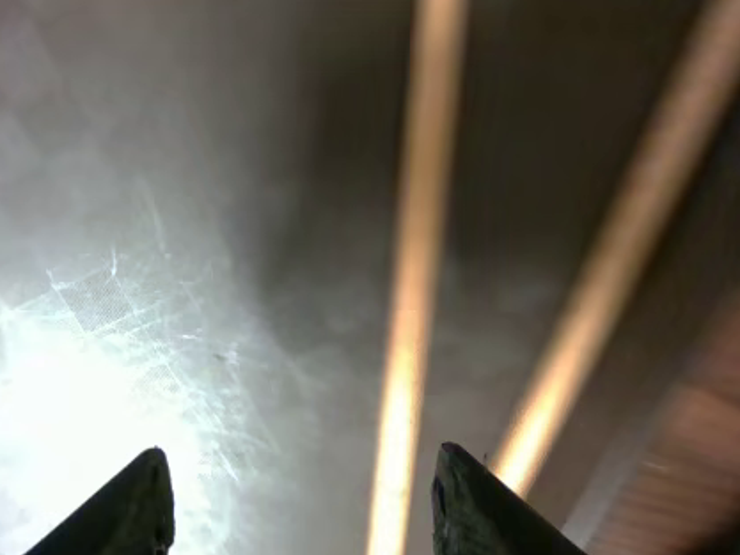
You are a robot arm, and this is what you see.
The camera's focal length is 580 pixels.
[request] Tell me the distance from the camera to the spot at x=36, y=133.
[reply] 11 cm
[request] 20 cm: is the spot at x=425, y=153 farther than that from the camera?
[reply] nope
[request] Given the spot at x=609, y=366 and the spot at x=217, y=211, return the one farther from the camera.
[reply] the spot at x=609, y=366
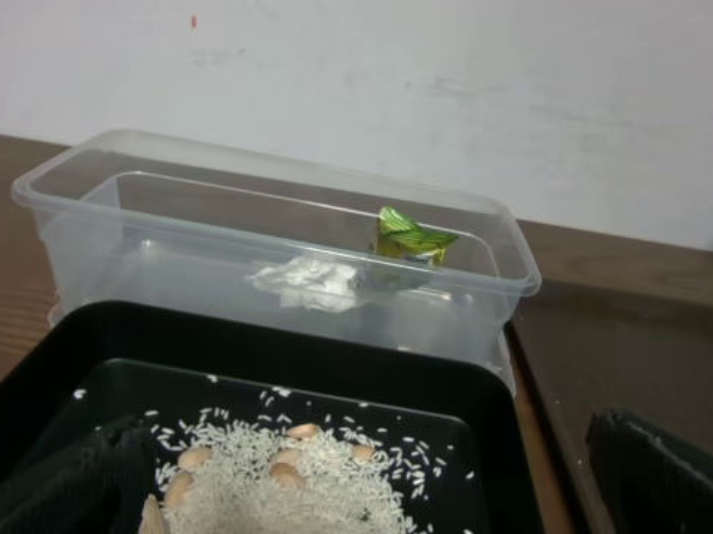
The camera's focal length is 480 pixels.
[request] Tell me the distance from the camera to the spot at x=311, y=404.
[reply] 31 cm
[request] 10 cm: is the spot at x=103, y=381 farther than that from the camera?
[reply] yep
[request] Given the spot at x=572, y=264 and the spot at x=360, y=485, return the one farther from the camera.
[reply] the spot at x=572, y=264
